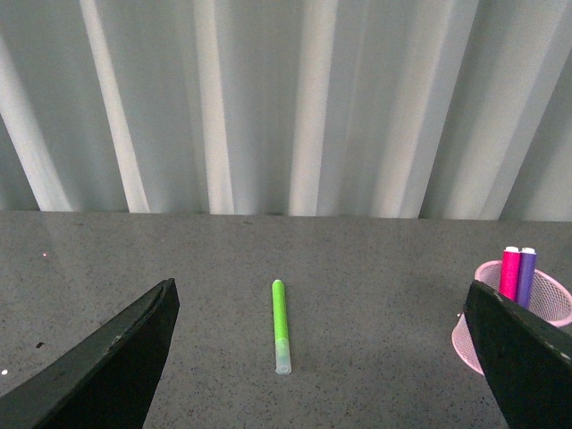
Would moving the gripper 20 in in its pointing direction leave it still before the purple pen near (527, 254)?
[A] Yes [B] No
[B] No
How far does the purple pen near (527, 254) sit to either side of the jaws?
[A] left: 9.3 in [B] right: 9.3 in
[B] right: 9.3 in
